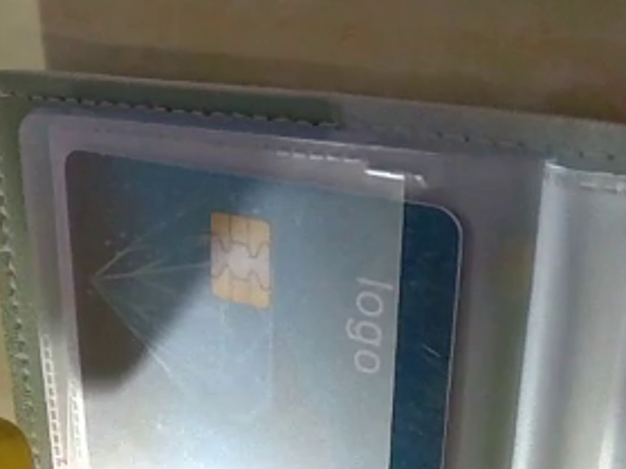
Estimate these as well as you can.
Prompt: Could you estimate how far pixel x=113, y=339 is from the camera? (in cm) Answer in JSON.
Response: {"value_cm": 12.0}

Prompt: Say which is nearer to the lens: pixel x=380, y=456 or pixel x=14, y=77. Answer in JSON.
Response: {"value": "pixel x=380, y=456"}

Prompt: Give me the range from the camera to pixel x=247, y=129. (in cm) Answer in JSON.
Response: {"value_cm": 10.2}

